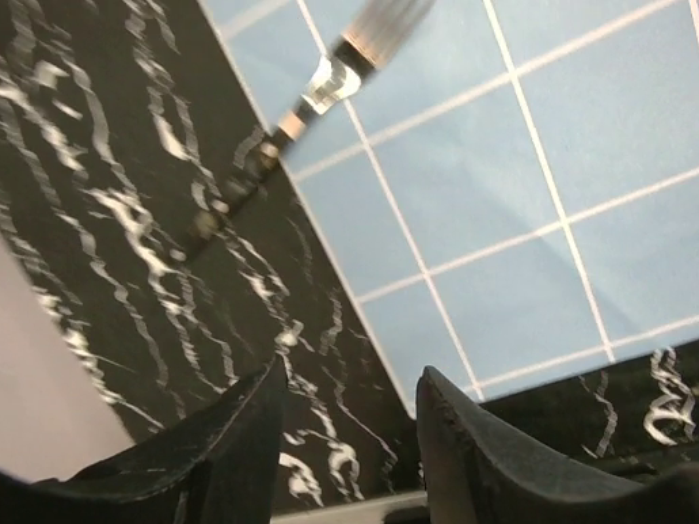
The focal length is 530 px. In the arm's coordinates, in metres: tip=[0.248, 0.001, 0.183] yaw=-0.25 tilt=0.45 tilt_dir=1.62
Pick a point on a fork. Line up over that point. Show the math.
Fork: at (399, 3)
Spot straight below the gripper: (398, 211)
Error right in the picture ≈ -0.002 m
Error up in the picture ≈ 0.105 m
Picture right, in the arm's axes = (cos(yaw), sin(yaw)) = (cos(-0.25), sin(-0.25)) = (0.969, -0.247)
Picture up, in the arm's axes = (-sin(yaw), cos(yaw)) = (0.247, 0.969)
Move = error right × picture right + error up × picture up = -0.002 × (0.969, -0.247) + 0.105 × (0.247, 0.969) = (0.024, 0.102) m
New position = tip + move = (0.248, 0.001) + (0.024, 0.102) = (0.272, 0.103) m
Distance to move = √(0.024² + 0.102²) = 0.105 m
Lined up before moving (within 0.02 m)? 0.105 ≥ 0.02, so no
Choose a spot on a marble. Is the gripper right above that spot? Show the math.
Marble: at (95, 117)
Spot straight below the gripper: (398, 211)
Error right in the picture ≈ -0.178 m
Error up in the picture ≈ 0.050 m
Picture right, in the arm's axes = (cos(yaw), sin(yaw)) = (cos(-0.25), sin(-0.25)) = (0.969, -0.247)
Picture up, in the arm's axes = (-sin(yaw), cos(yaw)) = (0.247, 0.969)
Move = error right × picture right + error up × picture up = -0.178 × (0.969, -0.247) + 0.050 × (0.247, 0.969) = (-0.160, 0.092) m
New position = tip + move = (0.248, 0.001) + (-0.160, 0.092) = (0.088, 0.093) m
Distance to move = √((-0.160)² + 0.092²) = 0.185 m
Lined up (within 0.02 m)? 0.185 ≥ 0.02, so no
